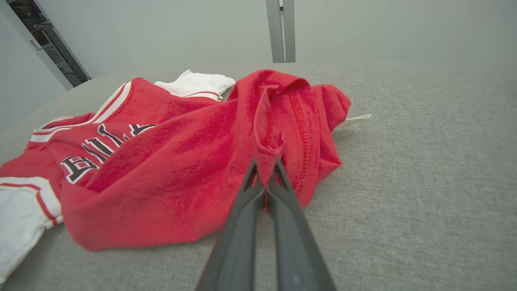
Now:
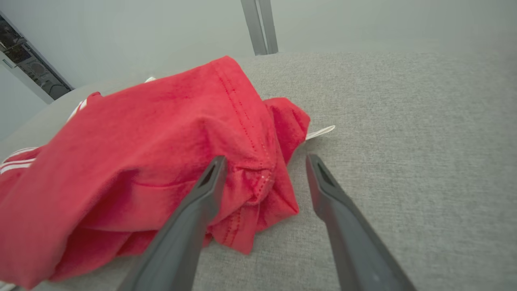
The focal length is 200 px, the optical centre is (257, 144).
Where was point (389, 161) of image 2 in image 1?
[411, 151]
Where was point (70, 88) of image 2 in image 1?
[86, 77]
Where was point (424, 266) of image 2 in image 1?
[443, 226]
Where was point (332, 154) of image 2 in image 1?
[363, 143]
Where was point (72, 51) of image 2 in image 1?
[96, 41]
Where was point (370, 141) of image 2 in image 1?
[395, 135]
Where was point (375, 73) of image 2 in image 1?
[395, 84]
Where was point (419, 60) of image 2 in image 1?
[432, 78]
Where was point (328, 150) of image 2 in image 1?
[360, 139]
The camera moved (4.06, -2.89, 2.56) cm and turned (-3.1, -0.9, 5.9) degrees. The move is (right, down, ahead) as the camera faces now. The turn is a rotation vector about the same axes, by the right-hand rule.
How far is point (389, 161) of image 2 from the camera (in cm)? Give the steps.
In image 1: (411, 151)
Lens distortion: small
Without the rotation = (411, 151) rotated by (3.1, 0.9, -5.9) degrees = (416, 124)
Disparity in y = 124 - 161 = -37 px
Pixels from centre = 124 - 144 = -20 px
Depth = (focal length · move down - pixels from centre · move ahead) / disparity = (200 · (-2.89) - (-20) · 2.56) / (-37) = (-578 - (-51.2)) / (-37) = -526.8 / (-37) = 14.2 cm
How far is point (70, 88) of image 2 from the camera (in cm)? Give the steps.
In image 1: (86, 77)
Lens distortion: too large to triangulate
Depth by eye ≈ 96.1 cm
